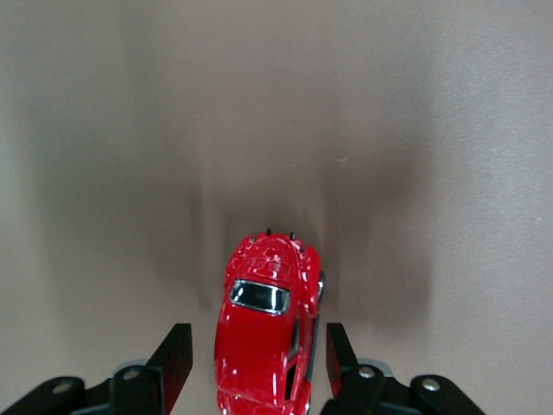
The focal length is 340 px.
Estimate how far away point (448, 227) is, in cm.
13.9
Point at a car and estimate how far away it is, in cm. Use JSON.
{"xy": [273, 283], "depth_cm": 13.0}
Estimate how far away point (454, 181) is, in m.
0.135
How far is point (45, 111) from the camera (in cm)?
19.2
